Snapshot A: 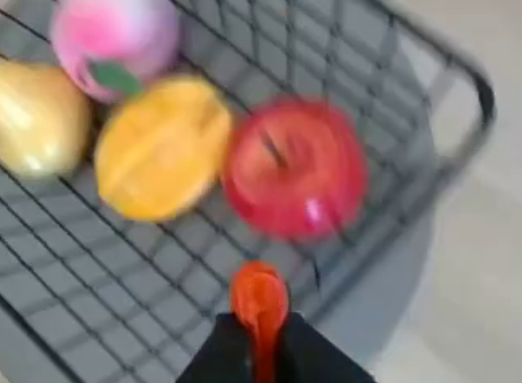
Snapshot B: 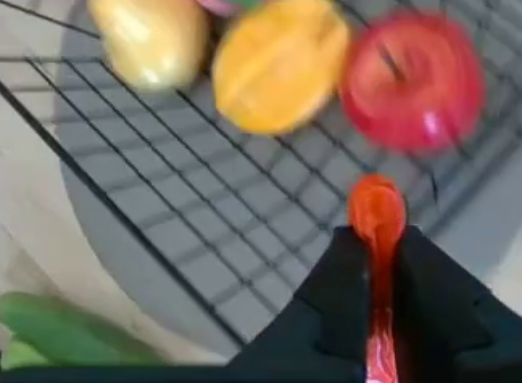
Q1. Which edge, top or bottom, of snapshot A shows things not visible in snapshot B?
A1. top

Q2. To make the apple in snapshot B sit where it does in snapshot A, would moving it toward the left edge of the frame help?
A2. yes

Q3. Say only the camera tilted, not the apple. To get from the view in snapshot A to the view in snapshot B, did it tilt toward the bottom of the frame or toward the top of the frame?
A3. toward the bottom of the frame

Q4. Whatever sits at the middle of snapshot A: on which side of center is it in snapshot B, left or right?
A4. right

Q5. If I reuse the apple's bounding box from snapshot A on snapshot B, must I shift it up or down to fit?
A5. up

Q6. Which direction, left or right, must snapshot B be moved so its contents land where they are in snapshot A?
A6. left

